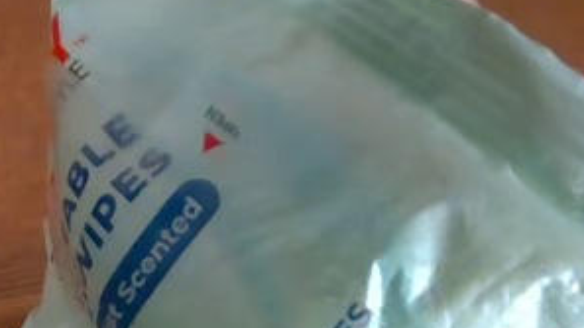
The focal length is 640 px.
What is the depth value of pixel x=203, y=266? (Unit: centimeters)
about 7.4 centimeters
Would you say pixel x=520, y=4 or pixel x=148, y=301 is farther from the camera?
pixel x=520, y=4
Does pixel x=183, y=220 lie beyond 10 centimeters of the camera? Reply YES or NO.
NO
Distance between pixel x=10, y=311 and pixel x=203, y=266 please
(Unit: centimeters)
about 14.2 centimeters
